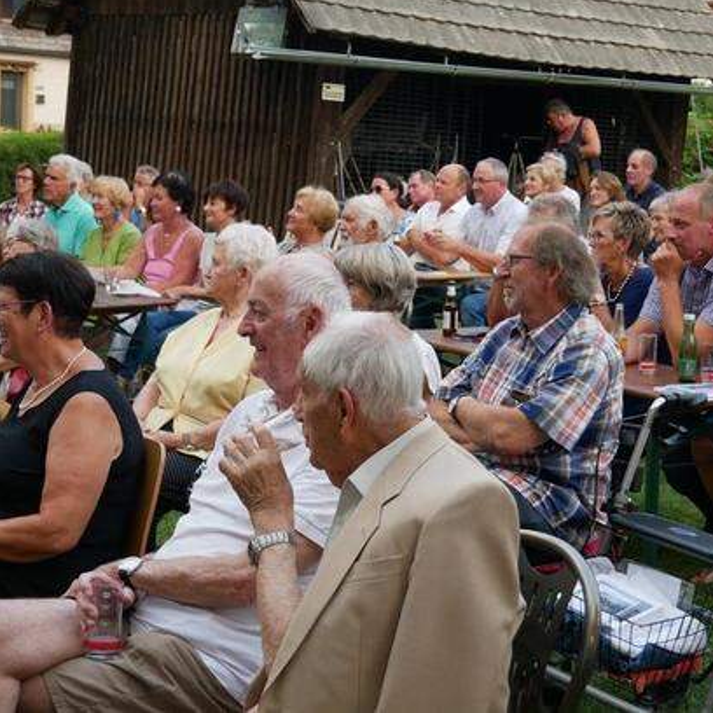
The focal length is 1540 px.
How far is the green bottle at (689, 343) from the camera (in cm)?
631.2
